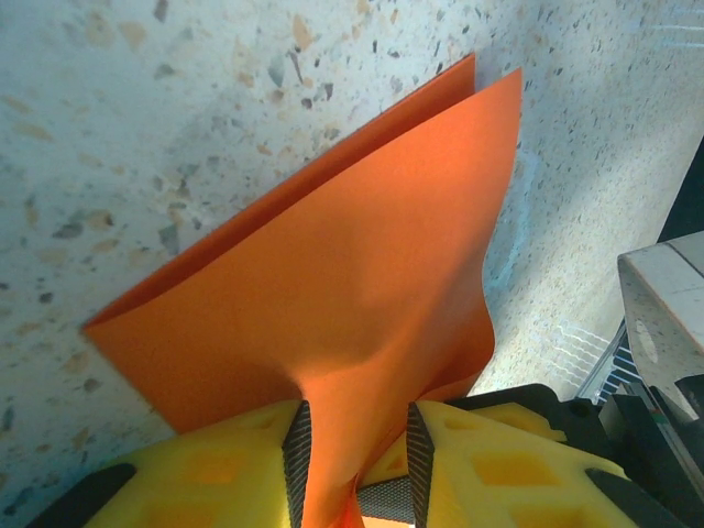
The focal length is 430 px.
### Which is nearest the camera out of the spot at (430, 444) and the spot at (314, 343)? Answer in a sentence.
The spot at (430, 444) and the spot at (314, 343) differ in depth, and the closer of them is the spot at (430, 444).

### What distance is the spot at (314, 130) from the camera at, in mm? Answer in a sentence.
The spot at (314, 130) has a depth from the camera of 69 mm.

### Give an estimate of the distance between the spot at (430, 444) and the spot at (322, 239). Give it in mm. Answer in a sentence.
The segment joining the spot at (430, 444) and the spot at (322, 239) has a length of 39 mm.

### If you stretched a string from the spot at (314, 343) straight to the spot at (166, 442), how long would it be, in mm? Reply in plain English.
Straight-line distance, the spot at (314, 343) to the spot at (166, 442): 32 mm.

